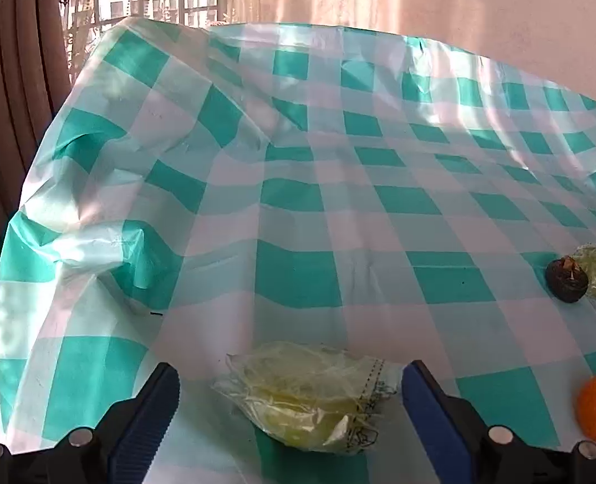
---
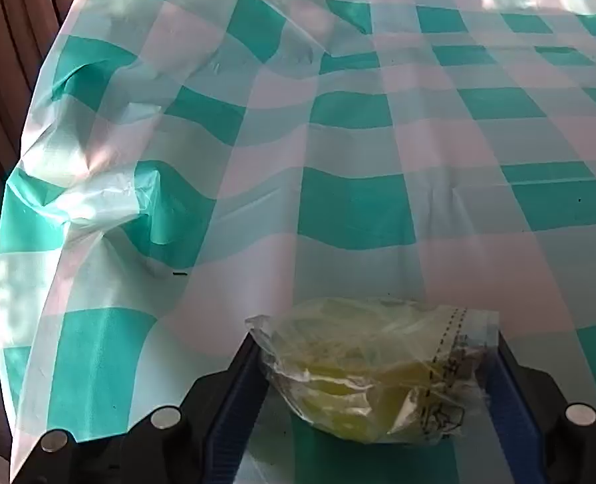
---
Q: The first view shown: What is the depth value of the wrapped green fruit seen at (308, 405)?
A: 98 mm
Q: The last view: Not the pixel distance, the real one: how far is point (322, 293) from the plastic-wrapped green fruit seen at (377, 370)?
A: 72 mm
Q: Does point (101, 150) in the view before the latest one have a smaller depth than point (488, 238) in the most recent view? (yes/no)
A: No
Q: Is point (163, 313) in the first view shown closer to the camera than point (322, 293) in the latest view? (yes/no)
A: No
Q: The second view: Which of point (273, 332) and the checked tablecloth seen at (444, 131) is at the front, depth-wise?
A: Point (273, 332)
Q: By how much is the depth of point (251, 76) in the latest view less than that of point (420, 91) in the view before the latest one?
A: 215 mm
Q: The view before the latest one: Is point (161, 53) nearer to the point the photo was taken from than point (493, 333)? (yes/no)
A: No
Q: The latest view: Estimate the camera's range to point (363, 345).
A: 99 mm
